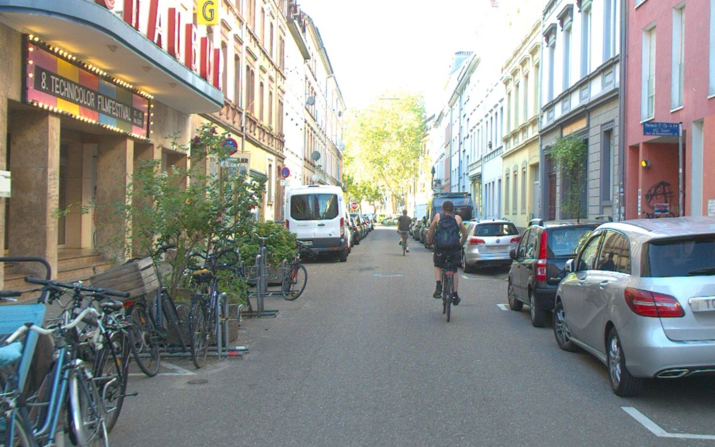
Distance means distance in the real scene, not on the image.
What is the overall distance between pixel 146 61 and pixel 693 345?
1208 cm

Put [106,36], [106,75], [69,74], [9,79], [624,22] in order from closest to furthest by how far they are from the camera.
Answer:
[9,79]
[106,36]
[69,74]
[106,75]
[624,22]

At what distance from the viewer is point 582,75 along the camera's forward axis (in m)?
26.2

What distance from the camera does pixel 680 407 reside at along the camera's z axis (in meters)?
7.06

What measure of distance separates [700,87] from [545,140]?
1603cm

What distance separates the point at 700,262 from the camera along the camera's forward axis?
7.01 m

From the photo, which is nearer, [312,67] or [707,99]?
[707,99]

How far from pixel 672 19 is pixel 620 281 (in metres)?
12.0

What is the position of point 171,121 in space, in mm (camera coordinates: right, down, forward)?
(-4849, -2541, 22262)

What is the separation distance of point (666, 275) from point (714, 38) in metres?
9.97

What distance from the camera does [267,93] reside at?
4066 cm

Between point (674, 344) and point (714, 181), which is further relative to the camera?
point (714, 181)

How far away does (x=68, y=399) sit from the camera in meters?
4.66

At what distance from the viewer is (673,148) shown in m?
19.6

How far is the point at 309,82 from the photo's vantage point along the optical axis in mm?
61514

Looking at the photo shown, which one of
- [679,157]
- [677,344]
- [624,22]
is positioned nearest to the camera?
[677,344]

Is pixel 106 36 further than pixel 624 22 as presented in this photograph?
No

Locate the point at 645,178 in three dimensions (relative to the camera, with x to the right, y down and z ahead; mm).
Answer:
(6860, -1021, 19663)

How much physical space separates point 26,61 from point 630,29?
14.3 metres

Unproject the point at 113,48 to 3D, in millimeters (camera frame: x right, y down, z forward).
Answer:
(-4167, -2867, 14632)

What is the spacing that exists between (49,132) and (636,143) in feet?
44.4

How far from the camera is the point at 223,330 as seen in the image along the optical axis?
9285 mm

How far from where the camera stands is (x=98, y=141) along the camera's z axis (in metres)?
20.9
